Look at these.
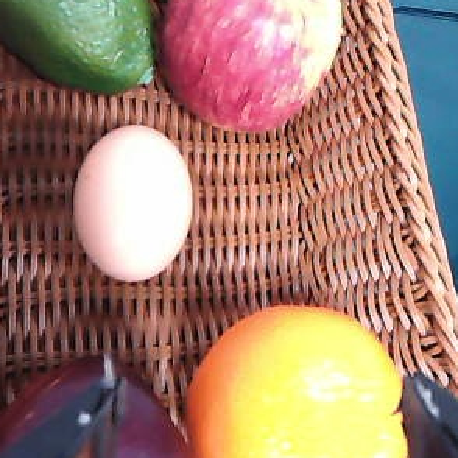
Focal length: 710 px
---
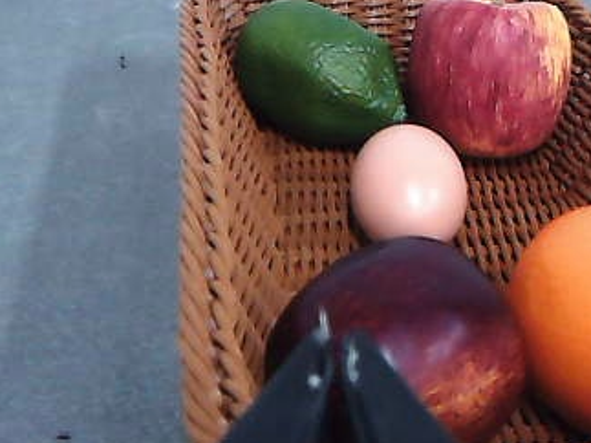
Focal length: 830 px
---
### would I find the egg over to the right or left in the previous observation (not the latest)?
Left

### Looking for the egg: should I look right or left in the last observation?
Right

